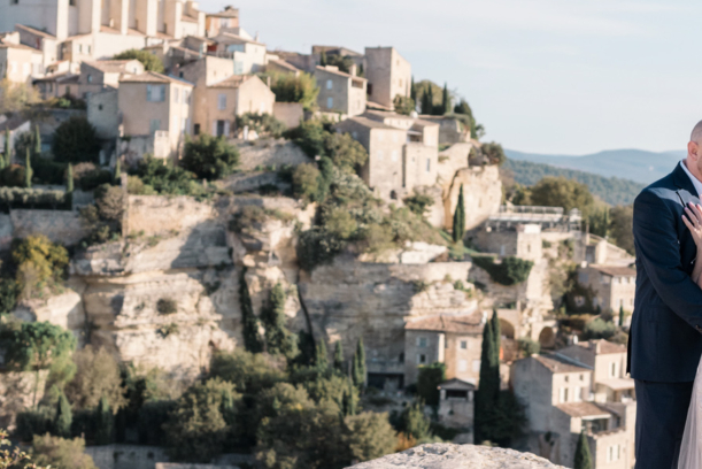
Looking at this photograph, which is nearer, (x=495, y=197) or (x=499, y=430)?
(x=499, y=430)

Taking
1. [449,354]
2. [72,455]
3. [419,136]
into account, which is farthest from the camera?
[419,136]

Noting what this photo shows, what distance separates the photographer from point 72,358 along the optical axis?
1334 inches

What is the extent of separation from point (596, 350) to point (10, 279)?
18.4 meters

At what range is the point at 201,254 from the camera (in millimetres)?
35802

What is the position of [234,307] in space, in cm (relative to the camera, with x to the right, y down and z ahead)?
(-383, 243, 3605)

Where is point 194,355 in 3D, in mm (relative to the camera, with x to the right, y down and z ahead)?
(-5092, 3980, 35583)

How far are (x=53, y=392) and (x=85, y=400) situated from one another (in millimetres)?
1044

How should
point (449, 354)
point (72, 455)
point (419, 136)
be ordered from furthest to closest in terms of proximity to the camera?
point (419, 136), point (449, 354), point (72, 455)

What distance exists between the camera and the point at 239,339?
36.1 m

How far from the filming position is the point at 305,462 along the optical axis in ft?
95.8

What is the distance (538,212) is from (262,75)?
12.6 m

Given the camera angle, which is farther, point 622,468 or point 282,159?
point 282,159

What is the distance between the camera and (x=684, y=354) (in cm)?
344

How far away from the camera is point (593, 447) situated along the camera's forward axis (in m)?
29.9

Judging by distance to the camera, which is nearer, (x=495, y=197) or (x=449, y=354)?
(x=449, y=354)

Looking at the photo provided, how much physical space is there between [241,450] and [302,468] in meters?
3.53

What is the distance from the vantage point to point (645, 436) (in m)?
3.53

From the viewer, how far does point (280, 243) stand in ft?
117

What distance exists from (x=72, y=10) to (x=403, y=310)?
72.1 ft

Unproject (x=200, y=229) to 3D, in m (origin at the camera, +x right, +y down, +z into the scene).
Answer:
(-4.93, -0.16, 35.78)

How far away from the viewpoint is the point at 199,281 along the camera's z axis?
35709mm

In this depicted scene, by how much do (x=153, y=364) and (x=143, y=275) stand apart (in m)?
2.93
